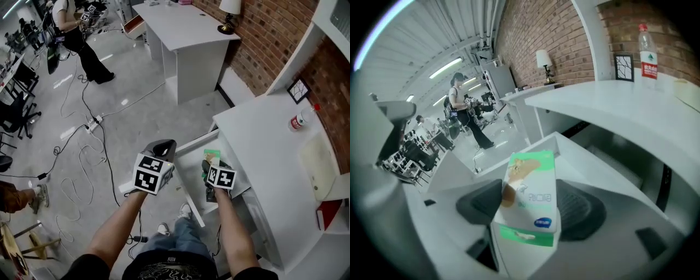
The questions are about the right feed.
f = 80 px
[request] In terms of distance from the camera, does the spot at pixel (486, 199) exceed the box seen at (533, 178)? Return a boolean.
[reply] false
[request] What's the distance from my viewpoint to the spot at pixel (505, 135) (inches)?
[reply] approx. 75.9 in
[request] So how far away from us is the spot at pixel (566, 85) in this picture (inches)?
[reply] approx. 29.5 in
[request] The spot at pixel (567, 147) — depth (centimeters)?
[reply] approx. 22.1 cm
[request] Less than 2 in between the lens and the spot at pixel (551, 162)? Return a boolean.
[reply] false
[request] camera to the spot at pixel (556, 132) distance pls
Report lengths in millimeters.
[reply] approx. 256 mm
